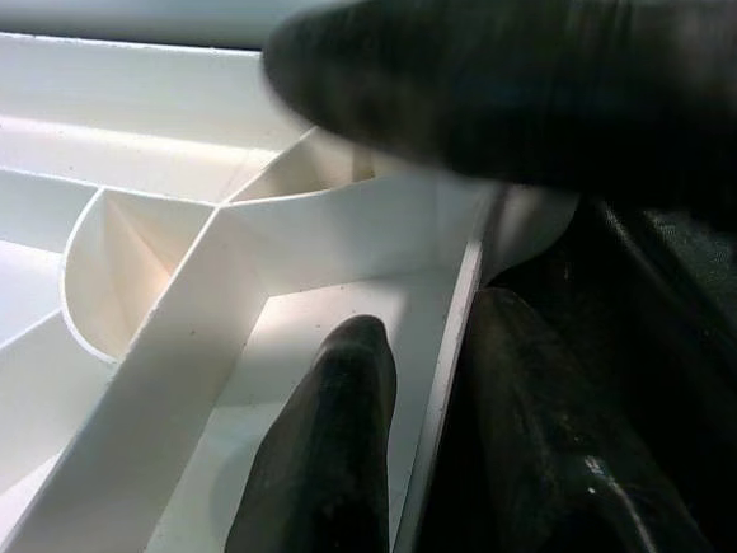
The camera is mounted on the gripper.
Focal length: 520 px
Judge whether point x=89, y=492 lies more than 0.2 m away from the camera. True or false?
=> False.
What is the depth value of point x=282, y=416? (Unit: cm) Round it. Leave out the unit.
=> 7
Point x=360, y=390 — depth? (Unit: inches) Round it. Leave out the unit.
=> 3
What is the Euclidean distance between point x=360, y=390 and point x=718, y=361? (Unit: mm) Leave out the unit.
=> 82
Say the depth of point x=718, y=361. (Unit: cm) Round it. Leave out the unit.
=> 11
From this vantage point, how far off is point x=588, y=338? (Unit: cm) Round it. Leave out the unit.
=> 11
